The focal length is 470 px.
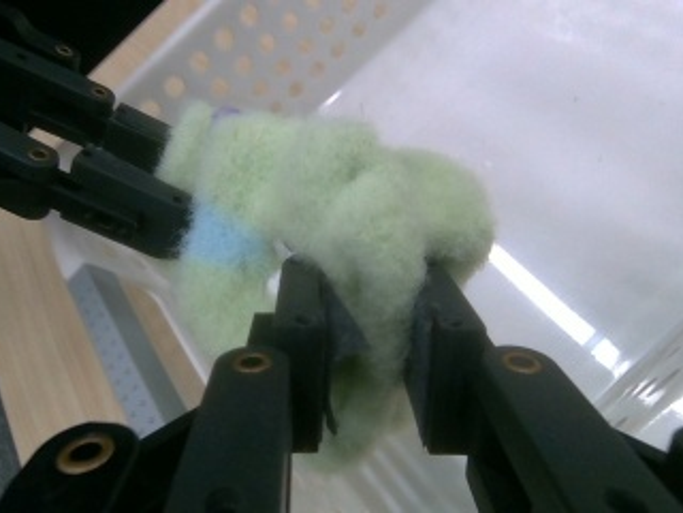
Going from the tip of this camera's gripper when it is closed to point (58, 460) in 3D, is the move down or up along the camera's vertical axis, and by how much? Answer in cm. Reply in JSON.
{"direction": "down", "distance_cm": 1.7}

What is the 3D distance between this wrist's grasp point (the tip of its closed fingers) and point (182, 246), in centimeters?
5.2

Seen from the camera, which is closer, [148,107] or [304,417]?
[304,417]

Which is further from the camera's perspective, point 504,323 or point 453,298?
point 504,323

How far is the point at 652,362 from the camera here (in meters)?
0.159

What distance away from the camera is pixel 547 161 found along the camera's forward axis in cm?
20.3

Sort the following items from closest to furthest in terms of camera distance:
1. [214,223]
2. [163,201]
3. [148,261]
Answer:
[214,223]
[163,201]
[148,261]

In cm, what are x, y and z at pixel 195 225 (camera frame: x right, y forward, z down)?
(-3.7, 11.4, -0.8)

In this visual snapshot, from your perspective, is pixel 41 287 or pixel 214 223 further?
pixel 41 287

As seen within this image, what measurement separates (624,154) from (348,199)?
0.160 meters

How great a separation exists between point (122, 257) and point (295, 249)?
120 mm

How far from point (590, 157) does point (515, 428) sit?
0.174m

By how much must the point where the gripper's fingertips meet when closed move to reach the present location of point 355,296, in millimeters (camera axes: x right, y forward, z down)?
(0, -27, 1)

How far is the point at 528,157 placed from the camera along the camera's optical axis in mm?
207

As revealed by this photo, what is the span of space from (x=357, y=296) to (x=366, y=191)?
1.9 cm

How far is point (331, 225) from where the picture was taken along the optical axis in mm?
85

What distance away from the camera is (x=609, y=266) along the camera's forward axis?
17.9 centimetres

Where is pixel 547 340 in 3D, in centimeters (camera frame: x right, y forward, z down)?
(7.6, 17.7, 3.1)

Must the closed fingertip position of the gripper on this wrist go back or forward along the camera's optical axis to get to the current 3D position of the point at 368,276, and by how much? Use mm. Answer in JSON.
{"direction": "back", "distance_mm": 30}

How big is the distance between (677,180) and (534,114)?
6.2 centimetres

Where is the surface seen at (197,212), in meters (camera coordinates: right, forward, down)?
(-0.037, 0.118, -0.011)

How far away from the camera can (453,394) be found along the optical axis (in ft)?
0.244

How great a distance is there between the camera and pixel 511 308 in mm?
185

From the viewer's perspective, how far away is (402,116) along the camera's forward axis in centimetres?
23.8

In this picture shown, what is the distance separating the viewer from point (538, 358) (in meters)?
0.072

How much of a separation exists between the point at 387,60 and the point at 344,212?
19.9 centimetres

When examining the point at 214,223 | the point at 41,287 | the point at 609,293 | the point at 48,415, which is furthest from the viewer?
the point at 41,287
